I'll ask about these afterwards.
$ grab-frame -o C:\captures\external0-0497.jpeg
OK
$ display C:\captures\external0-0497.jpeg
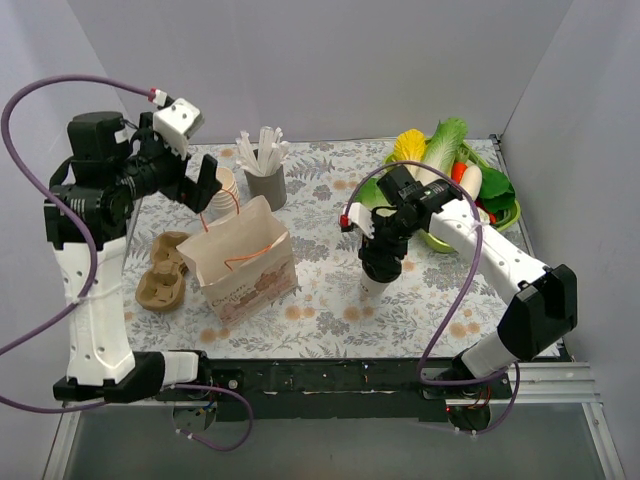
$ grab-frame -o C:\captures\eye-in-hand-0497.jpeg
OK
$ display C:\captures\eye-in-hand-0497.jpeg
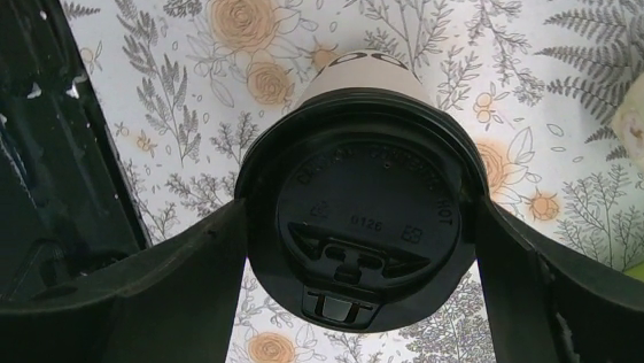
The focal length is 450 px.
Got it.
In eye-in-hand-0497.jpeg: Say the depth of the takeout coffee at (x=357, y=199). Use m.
Maybe 0.144 m.
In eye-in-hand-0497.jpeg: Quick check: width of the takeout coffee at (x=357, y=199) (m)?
Probably around 0.087 m.
